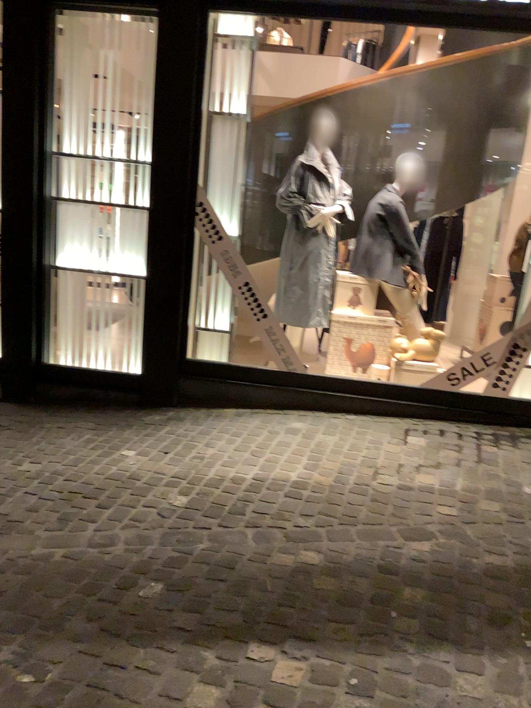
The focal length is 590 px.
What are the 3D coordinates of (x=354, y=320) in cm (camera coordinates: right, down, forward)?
(66, -19, 437)

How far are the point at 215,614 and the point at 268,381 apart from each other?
2266 mm

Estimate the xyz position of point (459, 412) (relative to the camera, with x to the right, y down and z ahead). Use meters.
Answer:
(1.31, 0.44, 3.96)

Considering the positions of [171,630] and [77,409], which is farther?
[77,409]

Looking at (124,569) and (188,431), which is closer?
(124,569)

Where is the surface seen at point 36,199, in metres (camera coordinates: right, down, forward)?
(-1.58, -1.01, 4.06)

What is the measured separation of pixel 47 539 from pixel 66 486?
492 mm

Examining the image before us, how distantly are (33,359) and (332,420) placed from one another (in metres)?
2.19

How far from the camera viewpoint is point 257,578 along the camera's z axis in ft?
7.27

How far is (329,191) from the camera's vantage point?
4281 mm

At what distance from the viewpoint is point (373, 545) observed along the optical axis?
2.46m

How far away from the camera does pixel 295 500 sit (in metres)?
2.85

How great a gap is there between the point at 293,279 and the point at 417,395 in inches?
47.3

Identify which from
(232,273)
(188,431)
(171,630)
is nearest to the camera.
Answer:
(171,630)

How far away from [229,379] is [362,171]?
1.92 meters

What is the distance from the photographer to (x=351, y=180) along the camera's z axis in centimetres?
457

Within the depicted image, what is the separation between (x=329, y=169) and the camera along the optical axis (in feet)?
14.0

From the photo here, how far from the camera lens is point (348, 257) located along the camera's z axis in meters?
4.44

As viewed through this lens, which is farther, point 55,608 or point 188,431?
point 188,431

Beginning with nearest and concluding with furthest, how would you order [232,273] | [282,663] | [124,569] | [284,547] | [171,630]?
1. [282,663]
2. [171,630]
3. [124,569]
4. [284,547]
5. [232,273]

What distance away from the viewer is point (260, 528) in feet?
8.50

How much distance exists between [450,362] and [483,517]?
1540 mm

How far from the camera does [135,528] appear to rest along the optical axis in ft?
8.50
